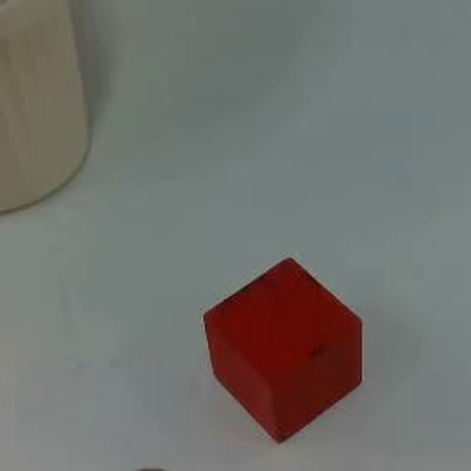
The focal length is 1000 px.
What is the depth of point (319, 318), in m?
0.417
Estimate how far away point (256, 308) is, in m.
0.423
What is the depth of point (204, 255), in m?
0.510
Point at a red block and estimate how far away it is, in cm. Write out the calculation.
Location: (281, 347)
Opposite edges: (242, 288), (331, 405)
Size in the image = sqrt((331 - 242)**2 + (405 - 288)**2) = 147 px
Actual size ~ 6.5 cm
Distance from the camera = focal length * actual size / size in the image = 1000 * 6.5 / 147 = 44.2 cm
